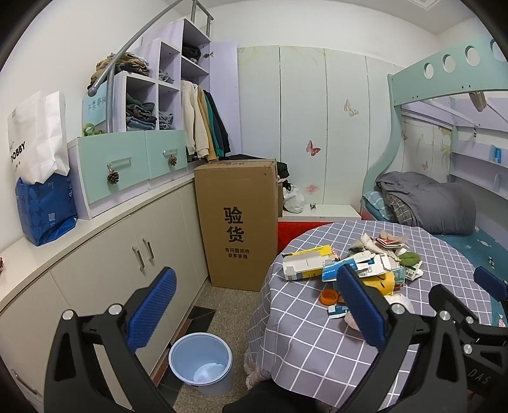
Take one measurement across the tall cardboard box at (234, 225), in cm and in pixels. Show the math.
True size ~ 45.4 cm
Edges: (201, 227), (277, 224)
Size in pixels = sqrt((277 - 201)**2 + (227 - 224)**2) = 76 px
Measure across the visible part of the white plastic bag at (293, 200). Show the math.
True size ~ 23.3 cm
Edges: (293, 184), (294, 212)
Size in pixels = sqrt((294 - 293)**2 + (212 - 184)**2) = 28 px
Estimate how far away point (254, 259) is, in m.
1.17
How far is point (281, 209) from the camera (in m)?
1.48
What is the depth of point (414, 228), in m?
0.49
